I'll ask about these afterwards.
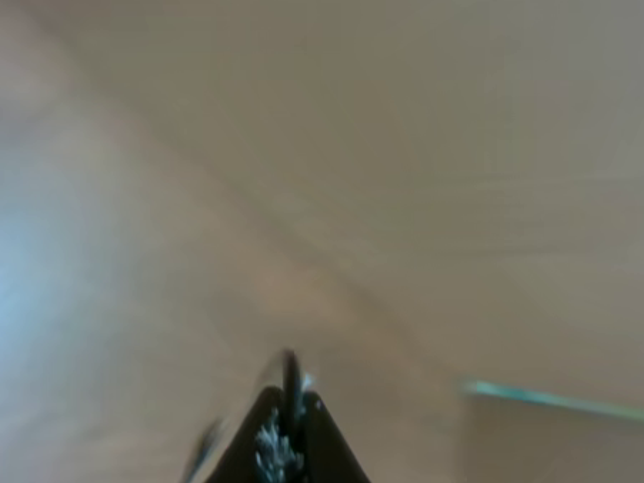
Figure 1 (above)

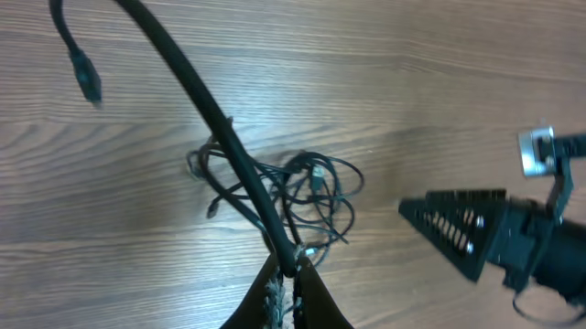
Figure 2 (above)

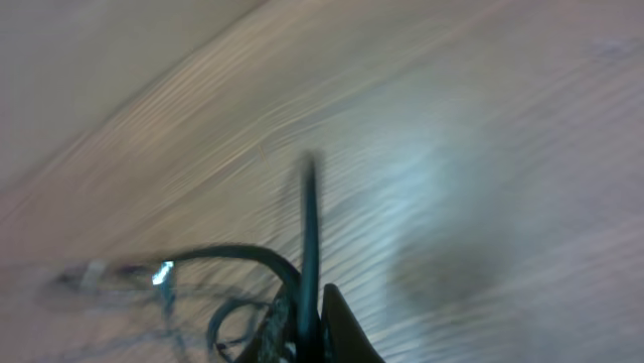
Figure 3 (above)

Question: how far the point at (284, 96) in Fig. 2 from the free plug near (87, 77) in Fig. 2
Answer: 21.7 cm.

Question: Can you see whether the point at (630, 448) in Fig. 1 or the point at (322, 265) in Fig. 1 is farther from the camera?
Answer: The point at (630, 448) in Fig. 1.

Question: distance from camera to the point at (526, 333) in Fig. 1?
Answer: 68.4 cm.

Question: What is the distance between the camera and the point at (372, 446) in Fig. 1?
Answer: 76.2 cm.

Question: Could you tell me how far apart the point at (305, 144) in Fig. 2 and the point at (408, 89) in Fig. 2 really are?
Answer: 18.2 cm.

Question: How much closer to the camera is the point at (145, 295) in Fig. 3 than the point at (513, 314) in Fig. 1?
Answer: 26.0 cm.

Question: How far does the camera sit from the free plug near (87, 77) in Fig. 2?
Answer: 31.1 cm.

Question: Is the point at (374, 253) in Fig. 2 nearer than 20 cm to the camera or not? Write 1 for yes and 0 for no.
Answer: 0

